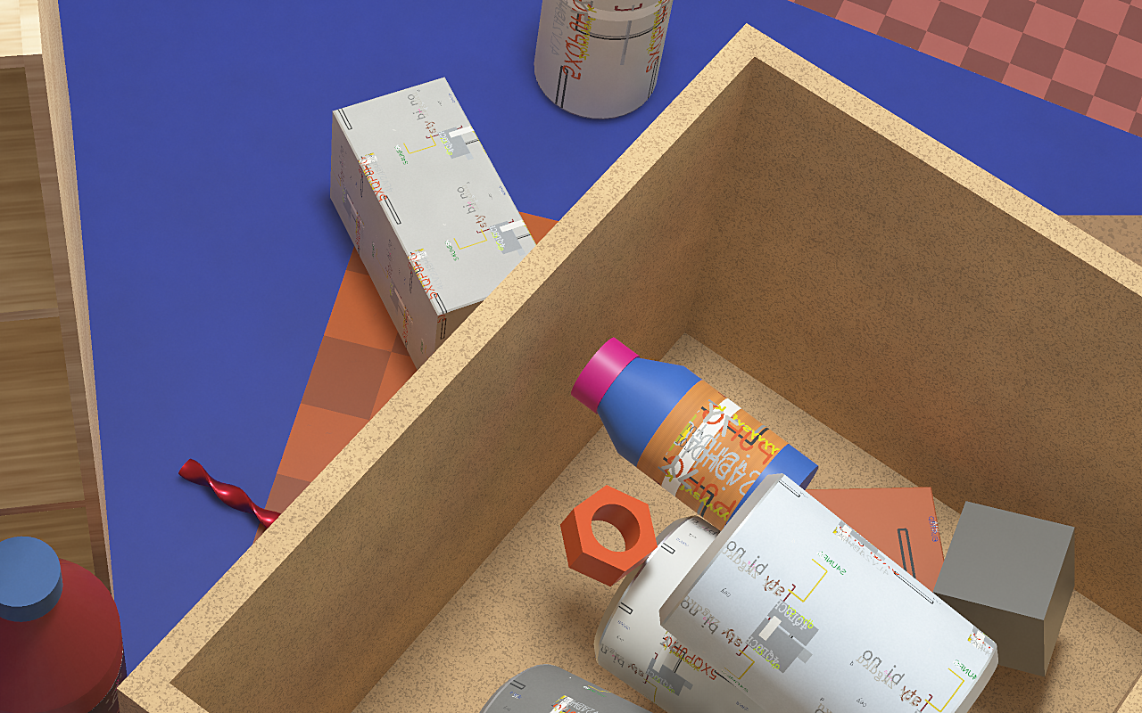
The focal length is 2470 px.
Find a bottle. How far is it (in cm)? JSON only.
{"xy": [684, 432], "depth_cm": 99.2}
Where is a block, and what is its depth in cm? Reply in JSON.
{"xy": [1010, 581], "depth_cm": 107.7}
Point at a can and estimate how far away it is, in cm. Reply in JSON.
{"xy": [823, 617], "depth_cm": 89.3}
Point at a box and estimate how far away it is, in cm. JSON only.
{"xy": [424, 210], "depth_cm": 117.1}
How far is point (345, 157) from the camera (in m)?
1.203
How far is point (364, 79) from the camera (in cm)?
130.2
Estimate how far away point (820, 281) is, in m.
1.132
